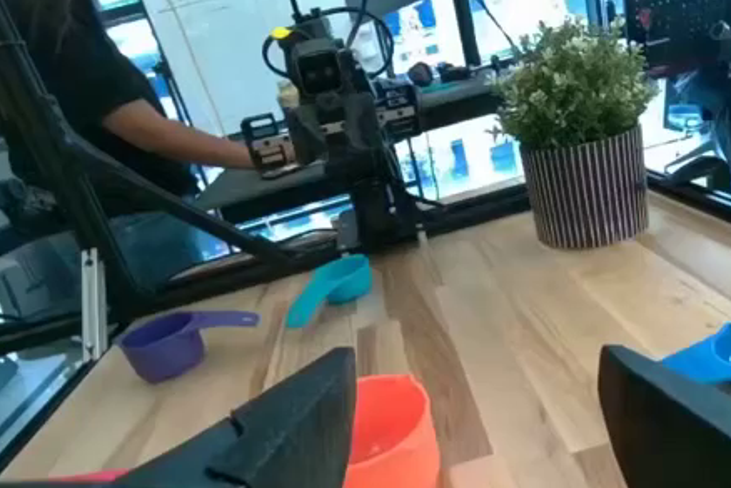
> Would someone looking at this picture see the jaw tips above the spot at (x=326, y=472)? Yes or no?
Yes
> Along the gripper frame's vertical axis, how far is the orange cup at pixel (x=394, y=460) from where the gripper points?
Down by 0.138 m
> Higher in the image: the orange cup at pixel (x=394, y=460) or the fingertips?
The fingertips
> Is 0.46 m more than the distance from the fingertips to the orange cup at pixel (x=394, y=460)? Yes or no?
Yes
